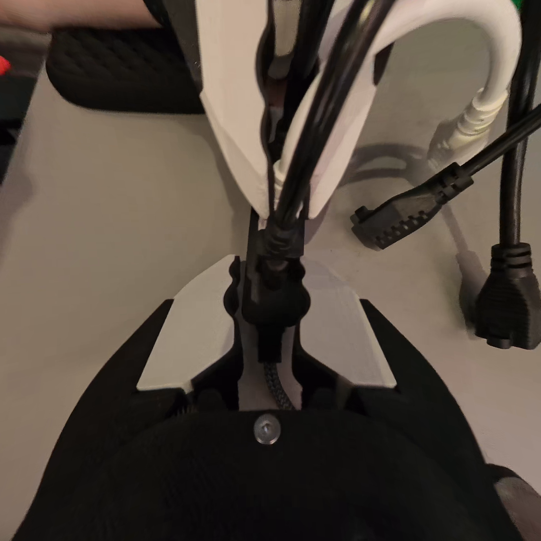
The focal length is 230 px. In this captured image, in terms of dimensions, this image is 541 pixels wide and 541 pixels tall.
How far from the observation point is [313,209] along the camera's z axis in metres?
0.10

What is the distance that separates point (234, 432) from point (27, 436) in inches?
7.29

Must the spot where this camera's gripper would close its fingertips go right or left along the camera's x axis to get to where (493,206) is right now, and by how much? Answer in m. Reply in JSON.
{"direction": "right", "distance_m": 0.187}

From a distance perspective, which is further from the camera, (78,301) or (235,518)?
(78,301)

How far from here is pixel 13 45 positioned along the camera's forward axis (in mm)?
1190

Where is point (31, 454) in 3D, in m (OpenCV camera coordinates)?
(-0.148, 0.113, 0.140)

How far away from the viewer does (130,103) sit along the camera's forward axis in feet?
0.65

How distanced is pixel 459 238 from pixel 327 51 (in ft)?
0.56

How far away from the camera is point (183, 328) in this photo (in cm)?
8.0

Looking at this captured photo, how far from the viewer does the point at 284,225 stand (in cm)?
9.1

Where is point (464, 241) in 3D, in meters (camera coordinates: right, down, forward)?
(0.155, -0.024, 0.181)

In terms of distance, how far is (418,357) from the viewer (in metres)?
0.07

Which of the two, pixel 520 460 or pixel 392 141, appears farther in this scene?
pixel 392 141

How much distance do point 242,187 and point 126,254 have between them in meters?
0.12

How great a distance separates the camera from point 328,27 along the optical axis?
0.270ft

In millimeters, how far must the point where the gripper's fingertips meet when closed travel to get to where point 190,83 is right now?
171

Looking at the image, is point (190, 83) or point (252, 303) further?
point (190, 83)

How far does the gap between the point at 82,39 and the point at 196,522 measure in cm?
33.1

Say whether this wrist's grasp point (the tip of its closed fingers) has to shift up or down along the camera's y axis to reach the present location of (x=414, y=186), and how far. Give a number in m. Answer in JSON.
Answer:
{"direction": "up", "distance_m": 0.065}

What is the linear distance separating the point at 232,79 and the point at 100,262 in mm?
157

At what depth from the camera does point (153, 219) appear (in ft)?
0.59

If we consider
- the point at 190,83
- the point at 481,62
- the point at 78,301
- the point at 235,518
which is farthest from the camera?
the point at 481,62

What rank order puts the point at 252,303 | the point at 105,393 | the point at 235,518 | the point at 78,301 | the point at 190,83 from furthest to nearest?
1. the point at 190,83
2. the point at 78,301
3. the point at 252,303
4. the point at 105,393
5. the point at 235,518

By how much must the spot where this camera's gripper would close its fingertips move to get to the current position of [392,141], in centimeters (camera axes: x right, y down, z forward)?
(11.1, -10.9, 5.9)

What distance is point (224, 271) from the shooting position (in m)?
0.11

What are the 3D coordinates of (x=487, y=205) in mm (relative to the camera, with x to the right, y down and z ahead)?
(181, -54, 189)

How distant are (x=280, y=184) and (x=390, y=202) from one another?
8.6 centimetres
